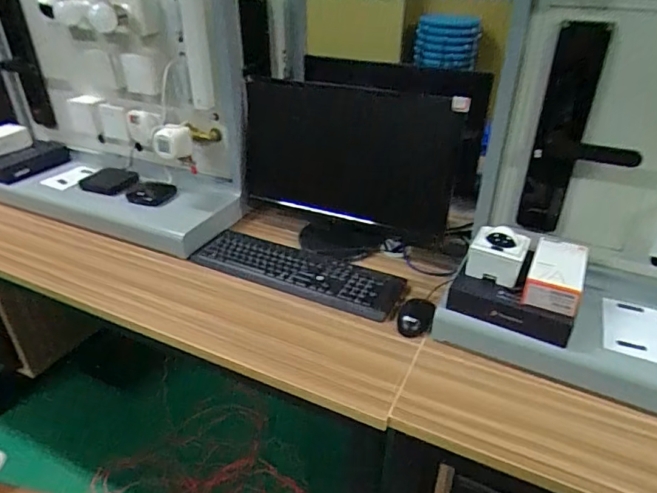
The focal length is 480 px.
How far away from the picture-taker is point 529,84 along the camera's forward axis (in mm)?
886

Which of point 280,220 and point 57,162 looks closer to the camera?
point 280,220

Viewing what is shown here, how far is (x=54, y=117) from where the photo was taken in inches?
57.41

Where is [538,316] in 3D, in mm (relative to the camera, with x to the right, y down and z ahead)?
(352, 117, 805)

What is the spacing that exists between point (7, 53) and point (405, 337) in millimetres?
1432

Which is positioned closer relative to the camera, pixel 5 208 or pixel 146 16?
pixel 146 16

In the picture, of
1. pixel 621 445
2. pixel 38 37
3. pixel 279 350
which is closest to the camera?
pixel 621 445

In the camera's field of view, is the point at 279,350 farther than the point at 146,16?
No

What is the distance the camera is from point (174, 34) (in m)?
1.11

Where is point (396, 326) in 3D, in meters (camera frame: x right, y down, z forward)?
(0.131, 0.154, 0.923)

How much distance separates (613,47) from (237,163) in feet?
2.82

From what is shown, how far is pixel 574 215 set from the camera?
0.96 m

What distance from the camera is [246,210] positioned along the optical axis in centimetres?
125.0

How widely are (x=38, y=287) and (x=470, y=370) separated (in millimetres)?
923

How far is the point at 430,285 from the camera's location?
102.7 cm

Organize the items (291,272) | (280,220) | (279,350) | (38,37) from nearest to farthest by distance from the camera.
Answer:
1. (279,350)
2. (291,272)
3. (280,220)
4. (38,37)

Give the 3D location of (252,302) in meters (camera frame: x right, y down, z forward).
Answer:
(-0.156, 0.114, 0.985)

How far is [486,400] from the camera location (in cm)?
78.4

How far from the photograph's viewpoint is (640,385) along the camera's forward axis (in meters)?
0.76

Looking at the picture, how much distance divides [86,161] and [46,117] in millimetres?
183

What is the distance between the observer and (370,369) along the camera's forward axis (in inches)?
32.65

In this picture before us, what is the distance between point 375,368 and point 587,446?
335 millimetres

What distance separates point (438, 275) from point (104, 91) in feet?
3.33
